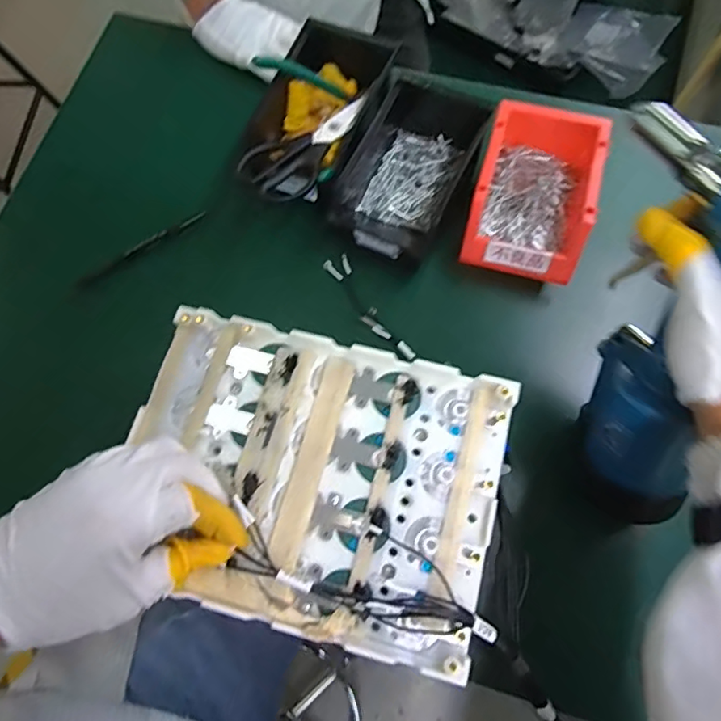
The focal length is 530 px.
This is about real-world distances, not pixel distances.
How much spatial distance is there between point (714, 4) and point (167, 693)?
221.2 cm

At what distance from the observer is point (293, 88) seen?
572 millimetres

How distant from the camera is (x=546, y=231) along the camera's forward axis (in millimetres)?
535

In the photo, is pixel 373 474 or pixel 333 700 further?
pixel 333 700

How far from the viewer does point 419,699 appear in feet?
3.831

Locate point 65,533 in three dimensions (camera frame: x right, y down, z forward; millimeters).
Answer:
(-140, 82, 254)

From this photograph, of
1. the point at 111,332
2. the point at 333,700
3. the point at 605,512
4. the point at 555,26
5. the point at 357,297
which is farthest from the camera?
the point at 555,26

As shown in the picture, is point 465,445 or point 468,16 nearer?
point 465,445

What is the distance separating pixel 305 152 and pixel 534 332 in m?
0.295

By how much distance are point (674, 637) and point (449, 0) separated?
171.1 centimetres

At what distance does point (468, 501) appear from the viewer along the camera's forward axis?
329 mm

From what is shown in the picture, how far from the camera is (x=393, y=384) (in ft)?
1.167

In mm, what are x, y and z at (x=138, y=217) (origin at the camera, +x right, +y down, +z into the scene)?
(-270, -174, 650)

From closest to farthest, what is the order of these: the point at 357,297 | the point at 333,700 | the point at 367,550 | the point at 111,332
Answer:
the point at 367,550
the point at 357,297
the point at 111,332
the point at 333,700

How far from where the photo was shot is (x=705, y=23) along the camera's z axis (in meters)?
1.682

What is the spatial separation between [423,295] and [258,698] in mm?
412

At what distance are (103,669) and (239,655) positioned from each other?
117mm

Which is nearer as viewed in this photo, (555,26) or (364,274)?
(364,274)

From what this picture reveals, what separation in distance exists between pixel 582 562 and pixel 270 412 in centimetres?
32.6

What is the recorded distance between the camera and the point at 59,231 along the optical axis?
0.614 m

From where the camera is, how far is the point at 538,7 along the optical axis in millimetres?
1457

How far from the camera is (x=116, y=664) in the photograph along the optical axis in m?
0.464

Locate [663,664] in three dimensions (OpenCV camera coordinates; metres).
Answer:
(0.149, 0.150, 0.263)
